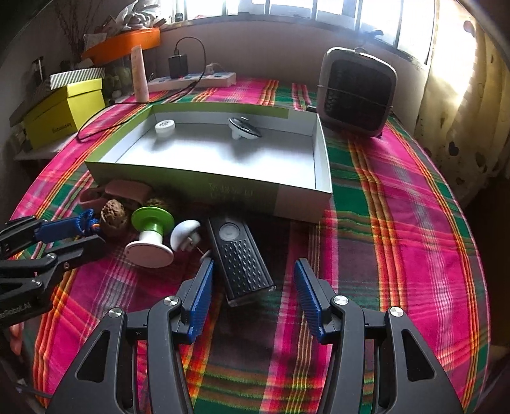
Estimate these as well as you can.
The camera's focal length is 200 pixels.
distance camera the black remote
~10.9cm

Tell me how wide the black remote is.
~2.5cm

